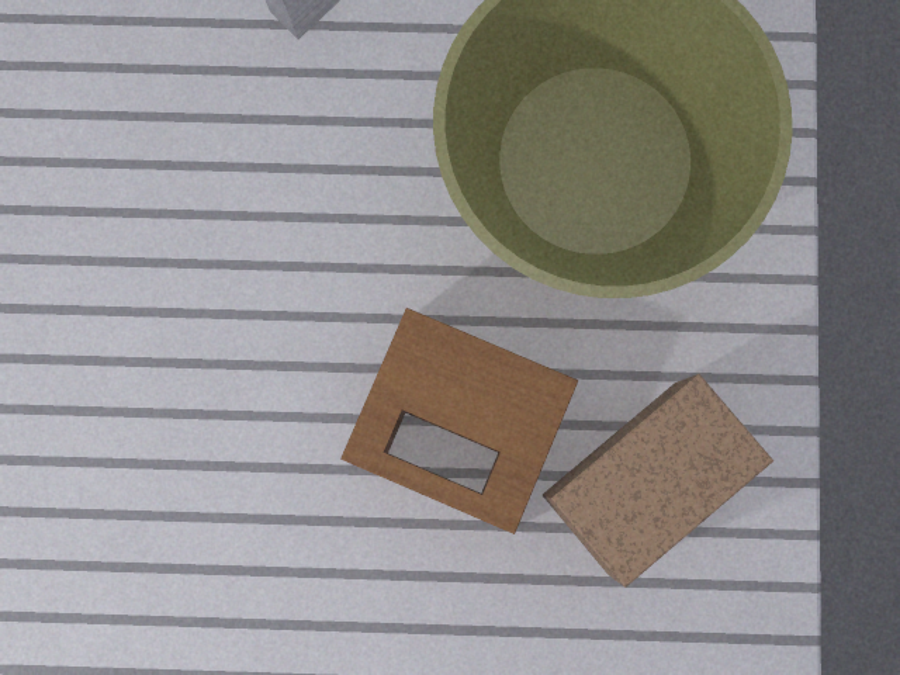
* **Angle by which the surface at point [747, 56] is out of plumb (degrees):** 19 degrees
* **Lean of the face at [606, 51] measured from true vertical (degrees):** 24 degrees
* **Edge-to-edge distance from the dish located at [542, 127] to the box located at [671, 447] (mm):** 36 millimeters
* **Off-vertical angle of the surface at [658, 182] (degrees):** 90 degrees
